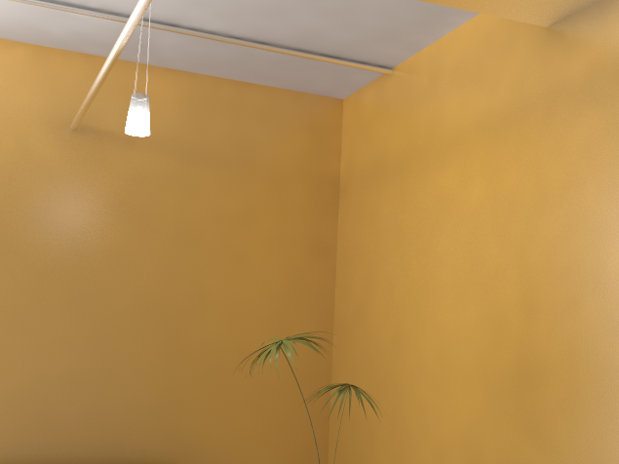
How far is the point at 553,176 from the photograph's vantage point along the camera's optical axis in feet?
18.6

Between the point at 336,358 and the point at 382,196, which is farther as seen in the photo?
the point at 336,358

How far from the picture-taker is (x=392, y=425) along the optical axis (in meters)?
7.37

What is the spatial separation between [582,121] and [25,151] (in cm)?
486

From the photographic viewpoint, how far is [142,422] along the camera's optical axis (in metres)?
7.88

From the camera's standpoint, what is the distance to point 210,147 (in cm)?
845

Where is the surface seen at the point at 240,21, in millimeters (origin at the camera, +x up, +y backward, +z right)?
(1731, -7163, -569)

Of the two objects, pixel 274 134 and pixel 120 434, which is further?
pixel 274 134

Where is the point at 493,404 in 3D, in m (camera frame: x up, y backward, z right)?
(-1.21, -6.04, 1.30)

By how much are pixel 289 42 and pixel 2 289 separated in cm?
329

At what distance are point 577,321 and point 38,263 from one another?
4723 mm

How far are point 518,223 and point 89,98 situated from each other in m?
3.51

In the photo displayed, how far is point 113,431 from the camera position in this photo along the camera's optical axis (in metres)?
7.78

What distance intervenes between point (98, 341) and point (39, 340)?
0.51 meters

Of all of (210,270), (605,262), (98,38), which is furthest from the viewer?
(210,270)

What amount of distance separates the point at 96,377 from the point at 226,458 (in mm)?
1449

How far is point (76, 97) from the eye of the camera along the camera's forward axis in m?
8.02

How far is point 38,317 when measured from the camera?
25.1 feet

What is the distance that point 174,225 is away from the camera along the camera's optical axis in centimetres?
822

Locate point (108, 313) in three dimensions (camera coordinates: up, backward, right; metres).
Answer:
(-0.74, -7.88, -1.82)

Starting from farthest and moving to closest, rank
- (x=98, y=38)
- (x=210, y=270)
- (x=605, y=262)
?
(x=210, y=270), (x=98, y=38), (x=605, y=262)

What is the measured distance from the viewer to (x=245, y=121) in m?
8.63

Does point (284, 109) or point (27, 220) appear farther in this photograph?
point (284, 109)
